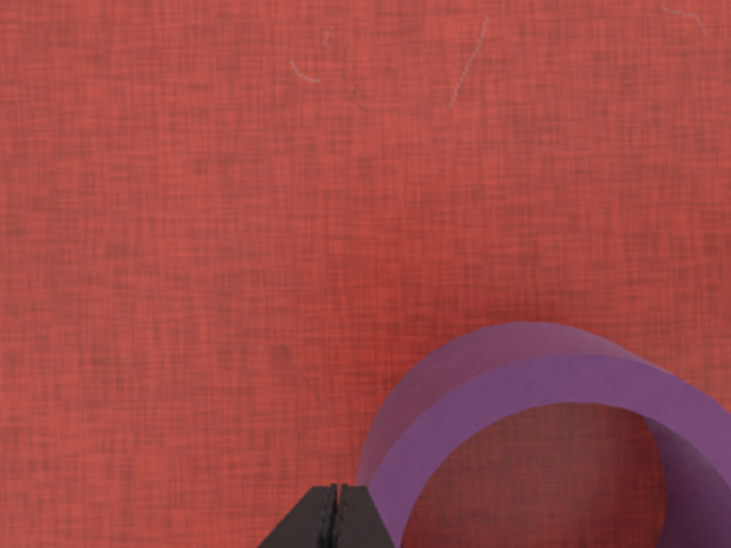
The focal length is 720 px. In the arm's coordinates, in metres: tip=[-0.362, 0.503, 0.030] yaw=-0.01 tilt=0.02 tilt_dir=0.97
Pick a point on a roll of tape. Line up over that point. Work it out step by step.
Roll of tape: at (577, 366)
Spot straight below the gripper: (354, 428)
Error right in the image ≈ 0.049 m
Error up in the image ≈ 0.025 m
Image right, in the arm's axes = (cos(yaw), sin(yaw)) = (cos(-0.01), sin(-0.01)) = (1.000, -0.010)
Image up, in the arm's axes = (-sin(yaw), cos(yaw)) = (0.010, 1.000)
Move = error right × image right + error up × image up = 0.049 × (1.000, -0.010) + 0.025 × (0.010, 1.000) = (0.049, 0.025) m
Goal = tip + move = (-0.362, 0.503) + (0.049, 0.025) = (-0.313, 0.528) m
Length of the move = √(0.049² + 0.025²) = 0.055 m
Lined up already (within 0.02 m)? 0.055 ≥ 0.02, so no
